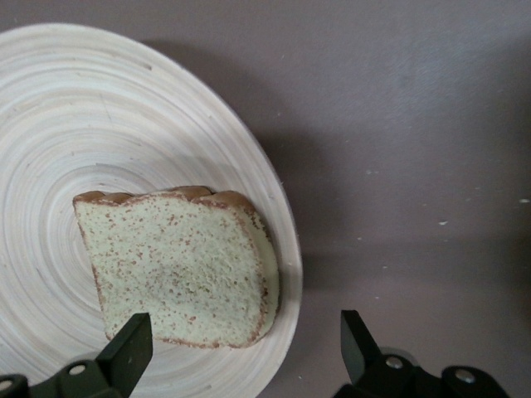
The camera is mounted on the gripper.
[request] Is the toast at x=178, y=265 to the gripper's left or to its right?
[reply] left
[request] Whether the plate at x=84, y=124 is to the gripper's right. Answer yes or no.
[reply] no
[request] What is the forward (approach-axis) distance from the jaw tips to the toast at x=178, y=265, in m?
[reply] 0.055 m
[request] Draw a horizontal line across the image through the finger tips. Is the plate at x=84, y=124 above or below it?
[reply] above
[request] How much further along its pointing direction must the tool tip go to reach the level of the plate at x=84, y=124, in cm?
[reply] 6.9 cm
